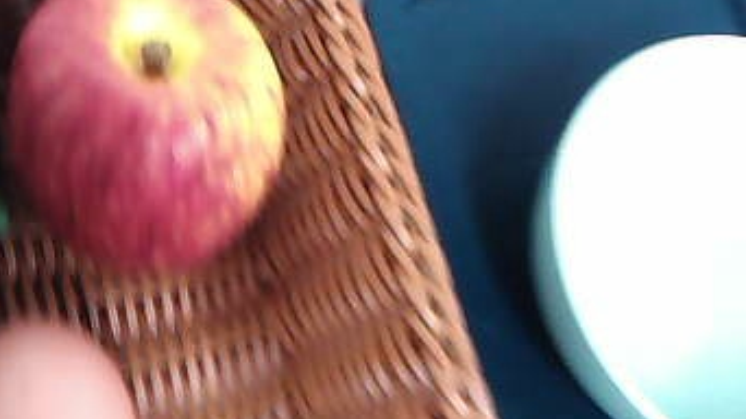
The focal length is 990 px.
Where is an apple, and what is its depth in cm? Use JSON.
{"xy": [147, 94], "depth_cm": 23.2}
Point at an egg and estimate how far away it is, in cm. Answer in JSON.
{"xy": [44, 411], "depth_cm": 23.7}
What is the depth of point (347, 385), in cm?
27.7
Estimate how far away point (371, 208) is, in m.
0.266
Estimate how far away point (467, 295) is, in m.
0.327
